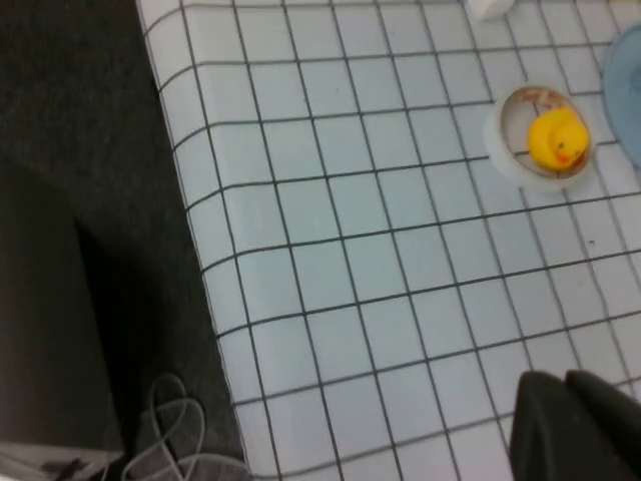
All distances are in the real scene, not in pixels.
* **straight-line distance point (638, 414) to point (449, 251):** 35.4 centimetres
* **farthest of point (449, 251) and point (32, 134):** point (32, 134)
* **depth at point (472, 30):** 50.0 centimetres
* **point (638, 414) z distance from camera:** 9.5 centimetres
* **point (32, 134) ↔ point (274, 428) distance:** 105.0 centimetres
